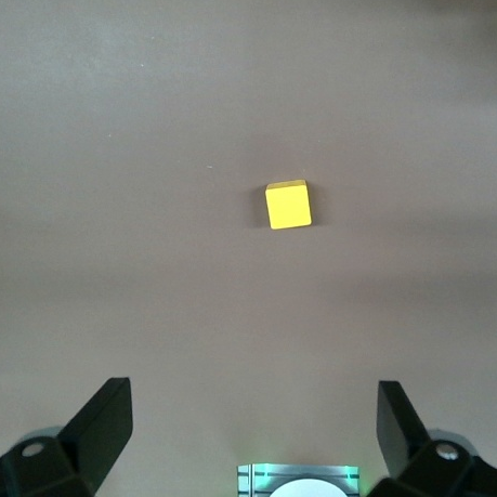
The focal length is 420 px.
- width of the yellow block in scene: 4.9 cm
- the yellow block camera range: 49.9 cm
